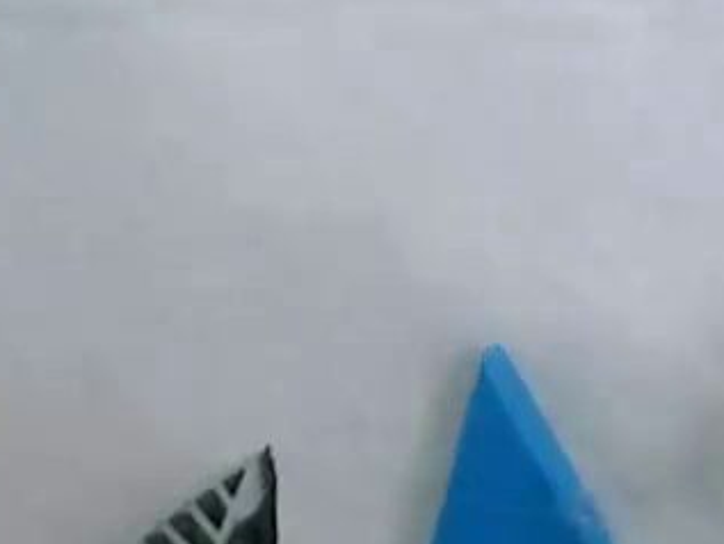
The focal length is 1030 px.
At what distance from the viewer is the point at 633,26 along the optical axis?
12.1 cm

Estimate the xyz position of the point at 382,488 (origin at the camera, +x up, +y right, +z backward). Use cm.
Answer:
(-2.9, 0.3, -13.7)

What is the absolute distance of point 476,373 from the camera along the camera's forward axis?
13.1cm

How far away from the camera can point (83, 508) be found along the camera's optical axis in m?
0.152

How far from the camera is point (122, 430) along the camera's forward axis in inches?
5.84

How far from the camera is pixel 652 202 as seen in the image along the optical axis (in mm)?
122

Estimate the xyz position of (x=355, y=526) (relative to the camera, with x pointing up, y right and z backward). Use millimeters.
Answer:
(-35, -1, -139)

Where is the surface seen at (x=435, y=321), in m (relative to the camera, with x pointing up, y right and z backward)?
(-0.006, 0.009, -0.132)

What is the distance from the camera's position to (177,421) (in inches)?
5.73

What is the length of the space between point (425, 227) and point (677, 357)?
0.034 metres

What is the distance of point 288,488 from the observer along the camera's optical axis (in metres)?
0.141

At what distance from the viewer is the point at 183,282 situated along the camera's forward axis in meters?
0.142

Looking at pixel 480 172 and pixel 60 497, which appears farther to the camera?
pixel 60 497

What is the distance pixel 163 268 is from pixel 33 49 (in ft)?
0.117

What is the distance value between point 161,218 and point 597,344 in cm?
6.1

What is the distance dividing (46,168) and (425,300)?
0.058 m

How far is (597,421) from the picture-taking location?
12.7 cm

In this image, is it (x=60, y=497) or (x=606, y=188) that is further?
(x=60, y=497)

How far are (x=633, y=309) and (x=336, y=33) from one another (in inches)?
1.98

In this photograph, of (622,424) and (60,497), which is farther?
(60,497)
